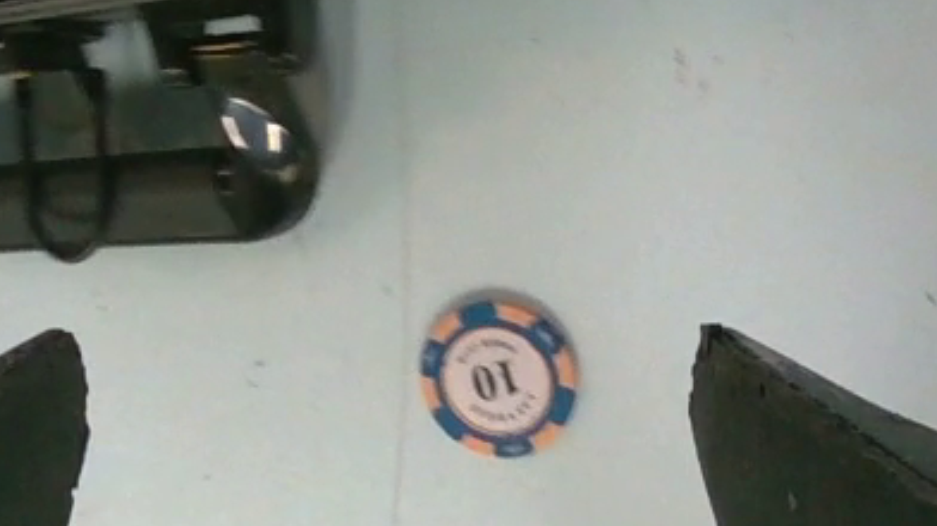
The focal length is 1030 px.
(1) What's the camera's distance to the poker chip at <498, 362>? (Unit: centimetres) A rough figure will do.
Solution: 26 centimetres
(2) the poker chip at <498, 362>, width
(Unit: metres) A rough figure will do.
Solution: 0.04 metres
